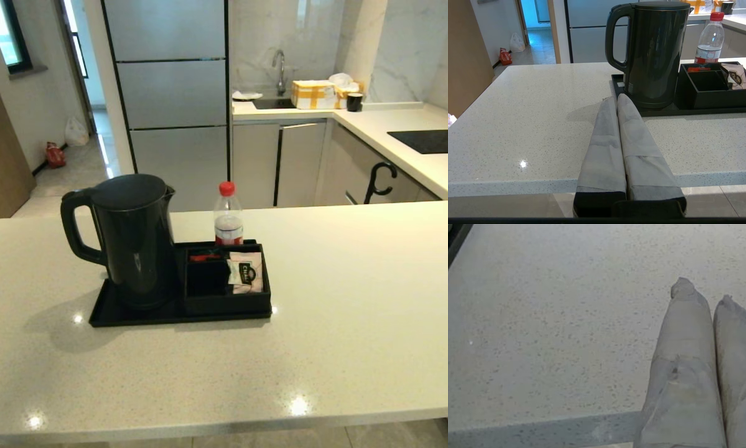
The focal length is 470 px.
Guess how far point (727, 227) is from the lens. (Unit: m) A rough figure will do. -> 0.56
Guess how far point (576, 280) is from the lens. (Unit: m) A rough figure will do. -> 0.52
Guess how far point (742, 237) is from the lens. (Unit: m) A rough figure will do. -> 0.54
